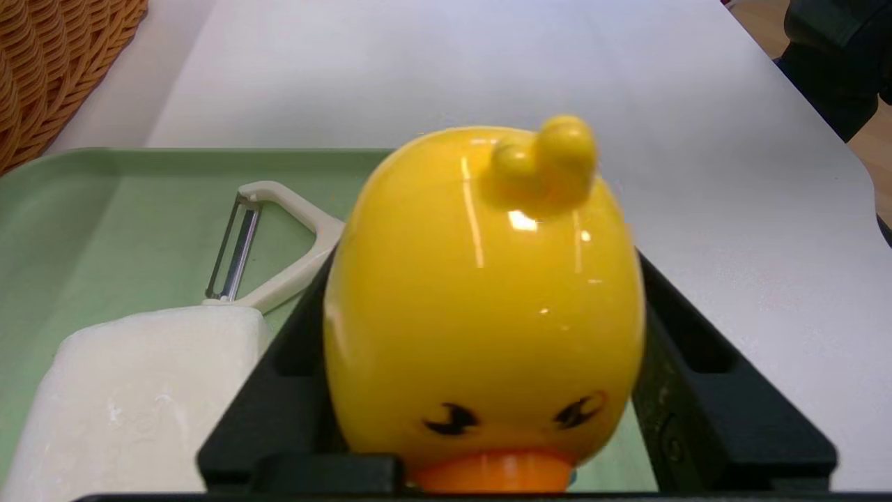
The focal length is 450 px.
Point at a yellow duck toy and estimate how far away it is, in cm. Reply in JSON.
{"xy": [484, 297], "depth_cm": 6.4}
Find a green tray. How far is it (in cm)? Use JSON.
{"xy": [116, 213], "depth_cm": 19.9}
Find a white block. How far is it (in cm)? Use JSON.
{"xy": [150, 370], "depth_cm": 13.0}
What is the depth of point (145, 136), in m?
0.234
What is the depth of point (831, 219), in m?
0.222
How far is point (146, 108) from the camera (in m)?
0.248
